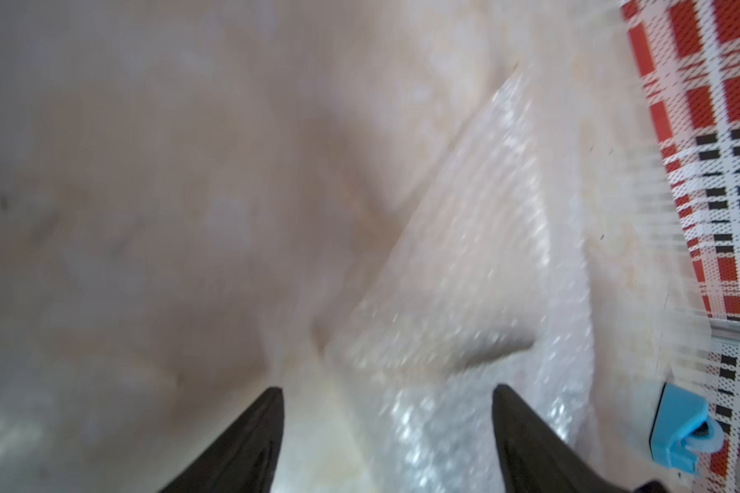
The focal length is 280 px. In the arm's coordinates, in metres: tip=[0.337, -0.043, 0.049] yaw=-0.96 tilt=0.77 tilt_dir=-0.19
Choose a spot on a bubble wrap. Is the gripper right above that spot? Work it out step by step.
Bubble wrap: pixel (509, 276)
Going straight down, the gripper lands at: (339, 367)
Gap right in the image ~ 0.121 m
Gap up in the image ~ 0.033 m
Image right, in the arm's axes = (cos(yaw), sin(yaw)) = (cos(-0.96), sin(-0.96)) = (0.574, -0.819)
Image up, in the arm's axes = (-sin(yaw), cos(yaw)) = (0.819, 0.574)
Move = gap right * image right + gap up * image up = 0.121 * (0.574, -0.819) + 0.033 * (0.819, 0.574) = (0.096, -0.080) m
Goal = tip + move = (0.337, -0.043) + (0.096, -0.080) = (0.433, -0.123) m
Length of the move = sqrt(0.096**2 + (-0.080)**2) = 0.125 m
Lined up (within 0.02 m)? 0.125 >= 0.02, so no
